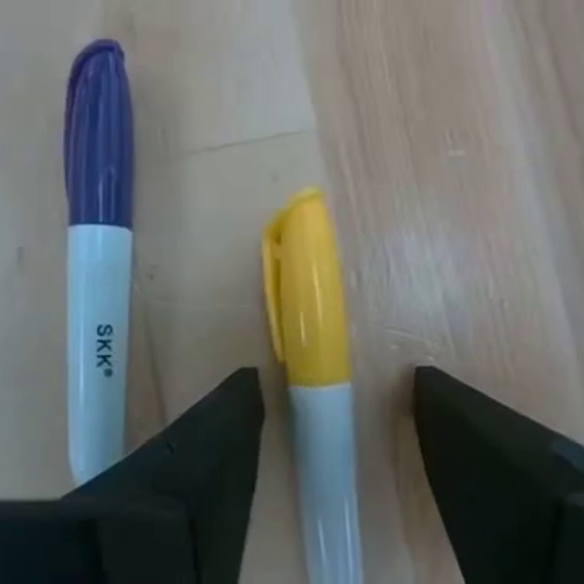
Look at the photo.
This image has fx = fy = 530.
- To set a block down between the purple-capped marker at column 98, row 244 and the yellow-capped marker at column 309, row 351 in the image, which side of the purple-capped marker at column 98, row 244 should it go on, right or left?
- Right
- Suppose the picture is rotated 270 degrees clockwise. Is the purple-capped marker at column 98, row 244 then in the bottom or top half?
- Bottom
